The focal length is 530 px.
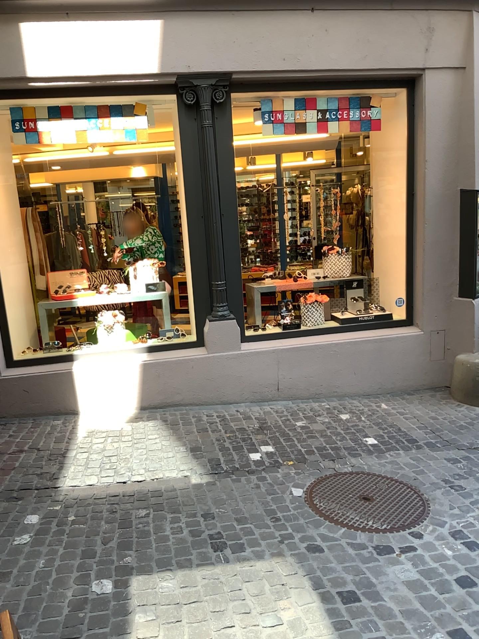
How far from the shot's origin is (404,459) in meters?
3.73

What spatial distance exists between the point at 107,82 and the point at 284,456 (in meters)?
3.11

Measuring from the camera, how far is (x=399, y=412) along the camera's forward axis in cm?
459

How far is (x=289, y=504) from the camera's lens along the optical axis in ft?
10.3

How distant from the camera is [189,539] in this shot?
278cm

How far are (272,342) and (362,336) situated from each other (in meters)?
0.84

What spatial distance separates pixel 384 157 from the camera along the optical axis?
4.88 m

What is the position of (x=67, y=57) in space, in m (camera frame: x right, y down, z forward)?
(-1.31, -1.96, 4.02)

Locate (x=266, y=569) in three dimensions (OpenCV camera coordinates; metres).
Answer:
(0.12, 1.18, 2.51)

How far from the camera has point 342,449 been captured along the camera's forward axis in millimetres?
3914

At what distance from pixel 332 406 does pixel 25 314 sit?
9.59 feet

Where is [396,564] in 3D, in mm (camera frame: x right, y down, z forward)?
(748, 1180, 2555)

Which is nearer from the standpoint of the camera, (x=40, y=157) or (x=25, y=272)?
(x=40, y=157)

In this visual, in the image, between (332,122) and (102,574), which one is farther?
(332,122)

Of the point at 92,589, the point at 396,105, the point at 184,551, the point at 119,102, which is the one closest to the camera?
the point at 92,589

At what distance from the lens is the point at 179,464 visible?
3.70 m

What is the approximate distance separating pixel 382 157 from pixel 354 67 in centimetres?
85

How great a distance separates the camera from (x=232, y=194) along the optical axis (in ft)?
15.3

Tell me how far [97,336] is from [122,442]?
1.13m

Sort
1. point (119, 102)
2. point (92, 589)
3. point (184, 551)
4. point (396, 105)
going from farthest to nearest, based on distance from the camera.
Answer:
1. point (396, 105)
2. point (119, 102)
3. point (184, 551)
4. point (92, 589)

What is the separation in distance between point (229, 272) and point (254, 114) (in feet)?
4.59

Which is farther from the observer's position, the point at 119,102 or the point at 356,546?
the point at 119,102

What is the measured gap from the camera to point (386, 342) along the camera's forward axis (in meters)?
4.96
